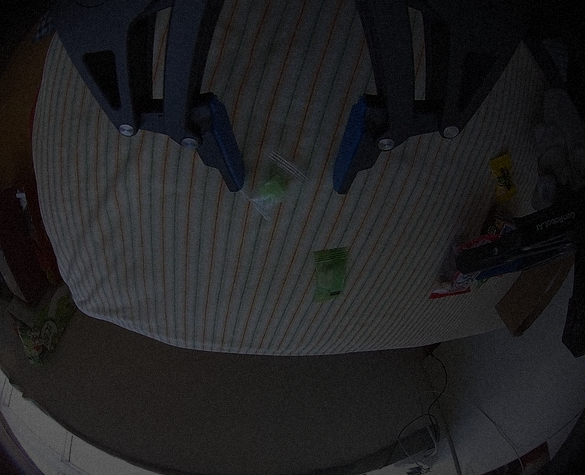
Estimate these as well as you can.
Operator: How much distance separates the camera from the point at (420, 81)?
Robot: Approximately 0.093 m.
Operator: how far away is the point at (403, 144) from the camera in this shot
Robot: Approximately 0.117 m.
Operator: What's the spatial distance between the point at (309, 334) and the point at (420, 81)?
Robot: Approximately 0.227 m.
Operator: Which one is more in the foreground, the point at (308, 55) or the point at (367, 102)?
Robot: The point at (367, 102).
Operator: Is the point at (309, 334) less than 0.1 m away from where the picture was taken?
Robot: No.
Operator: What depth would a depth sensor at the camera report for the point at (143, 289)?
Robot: Approximately 0.157 m.
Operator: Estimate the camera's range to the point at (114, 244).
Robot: Approximately 0.133 m.
